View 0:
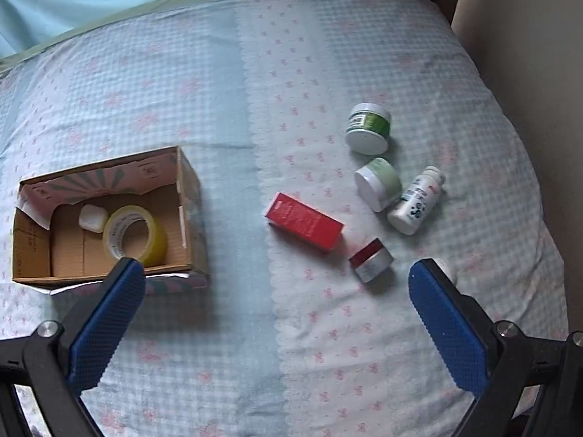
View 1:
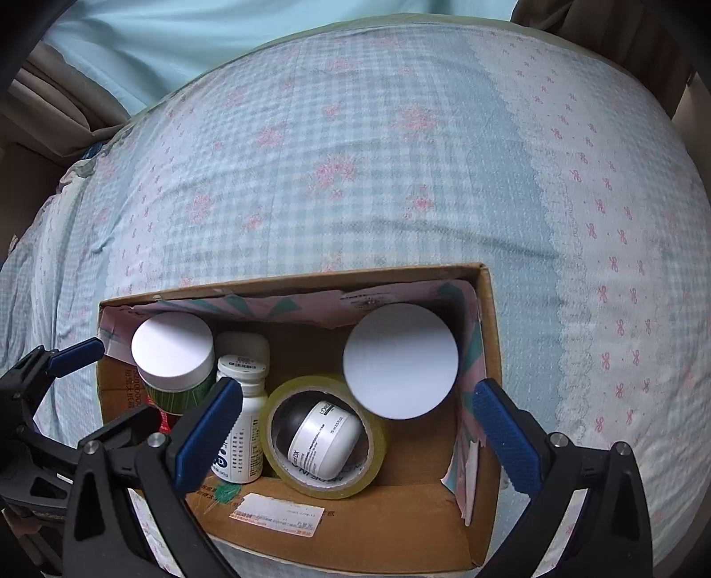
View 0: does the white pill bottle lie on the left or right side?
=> right
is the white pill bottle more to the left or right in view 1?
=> left
